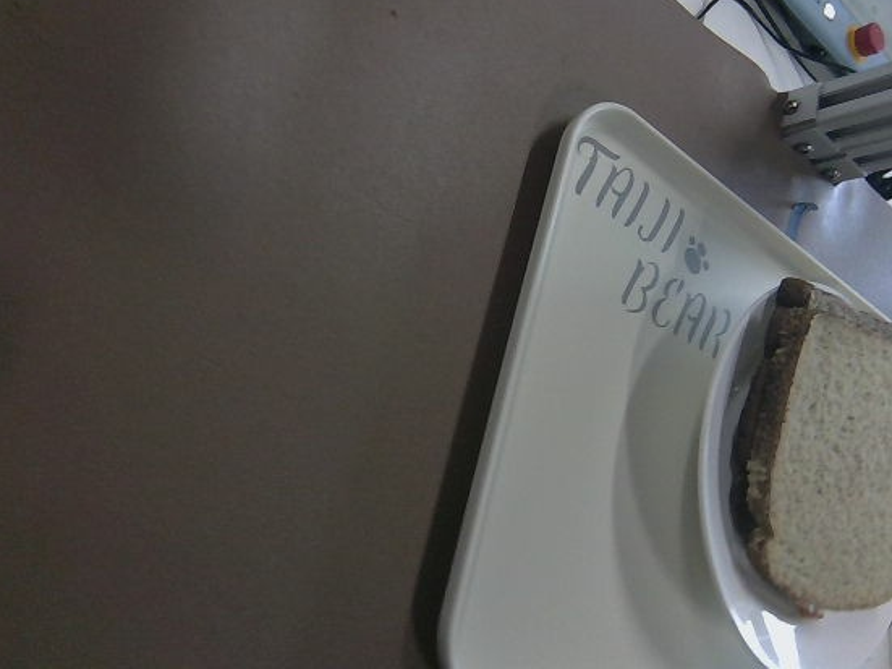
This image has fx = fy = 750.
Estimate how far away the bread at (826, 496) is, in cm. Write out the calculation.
Real size ≈ 14.5 cm
Edges: (812, 612), (851, 308)
Apparent size = √((851 − 812)² + (612 − 308)²) = 306 px
Distance = focal length × real size ÷ apparent size = 750 × 14.5 ÷ 306 = 35.5 cm
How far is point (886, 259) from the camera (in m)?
0.523
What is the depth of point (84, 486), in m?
0.211
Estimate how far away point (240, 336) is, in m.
0.242
